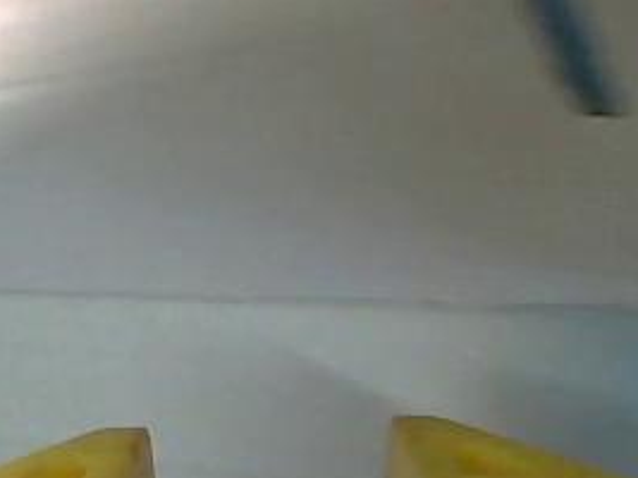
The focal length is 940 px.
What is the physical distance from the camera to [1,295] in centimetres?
17.2

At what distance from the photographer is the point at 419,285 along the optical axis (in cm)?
13.0

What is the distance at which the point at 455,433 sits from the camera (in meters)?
0.089

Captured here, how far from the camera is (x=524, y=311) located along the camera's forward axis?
0.129m

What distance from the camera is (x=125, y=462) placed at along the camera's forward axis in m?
0.084

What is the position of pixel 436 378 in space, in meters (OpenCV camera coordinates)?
(0.016, 0.019, 0.135)

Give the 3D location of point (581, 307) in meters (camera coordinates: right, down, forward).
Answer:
(0.034, 0.008, 0.125)

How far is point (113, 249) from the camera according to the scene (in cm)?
13.9

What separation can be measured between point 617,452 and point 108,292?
0.083 m

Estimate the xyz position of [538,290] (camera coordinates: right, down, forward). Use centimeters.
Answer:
(2.8, 0.6, 12.3)

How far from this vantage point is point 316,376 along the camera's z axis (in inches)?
5.63

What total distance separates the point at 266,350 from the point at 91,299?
36 mm

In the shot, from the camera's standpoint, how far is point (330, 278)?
0.436 ft

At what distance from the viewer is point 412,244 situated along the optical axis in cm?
11.7
